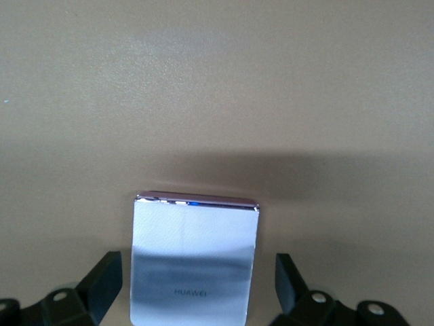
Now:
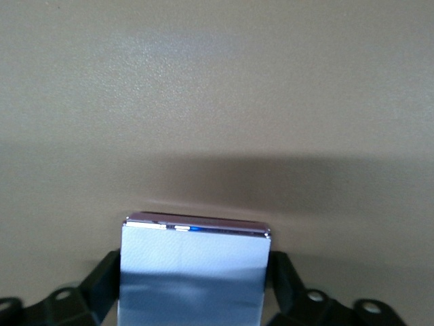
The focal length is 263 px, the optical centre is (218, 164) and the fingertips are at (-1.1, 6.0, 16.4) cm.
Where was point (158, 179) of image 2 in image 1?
[163, 163]
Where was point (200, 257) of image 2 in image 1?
[200, 228]
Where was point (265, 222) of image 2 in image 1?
[255, 199]
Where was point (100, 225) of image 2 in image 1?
[113, 204]
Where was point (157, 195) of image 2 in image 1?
[163, 177]
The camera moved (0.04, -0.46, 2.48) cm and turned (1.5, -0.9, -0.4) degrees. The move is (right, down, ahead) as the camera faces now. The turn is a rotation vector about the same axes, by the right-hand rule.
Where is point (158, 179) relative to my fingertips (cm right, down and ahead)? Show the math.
Same point in image 1: (163, 163)
Lens distortion: small
Corrected for the turn = (163, 163) rotated by (-1.5, 0.9, 0.4) degrees = (167, 170)
Shift in x = 167 - 158 = 9 px, too small to triangulate
Estimated depth ≈ 14.4 cm
Right of the camera = (x - centre x) · depth / focal length = (158 - 218) · 14.4 / 263 = -3.3 cm
Down from the camera = (y - centre y) · depth / focal length = (179 - 164) · 14.4 / 263 = 0.8 cm
Offset = (right, down, depth) - fingertips = (-3.3, 0.8, 14.4) - (-1.1, 6.0, 16.4) = (-2.2, -5.2, -2.0) cm
If I closed now, would that point be between the fingertips? no
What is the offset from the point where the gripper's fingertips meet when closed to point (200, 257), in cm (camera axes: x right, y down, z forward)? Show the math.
Same point in image 1: (200, 228)
Lens distortion: small
Corrected for the turn = (200, 228) rotated by (-1.5, 0.9, 0.4) degrees = (204, 235)
Shift in y = 235 - 257 = -22 px
Pixels from centre = 235 - 164 = 71 px
Depth = (focal length · move down - pixels from centre · move ahead) / shift = (263 · (-0.46) - 71 · 2.48) / (-22) = (-120.98 - 176.08) / (-22) = -297.06 / (-22) = 13.5 cm
Right of the camera = (x - centre x) · depth / focal length = (200 - 218) · 13.5 / 263 = -0.9 cm
Down from the camera = (y - centre y) · depth / focal length = (257 - 164) · 13.5 / 263 = 4.8 cm
Offset = (right, down, depth) - fingertips = (-0.9, 4.8, 13.5) - (-1.1, 6.0, 16.4) = (0.2, -1.2, -2.9) cm
If I closed now, would that point be between the fingertips? maybe
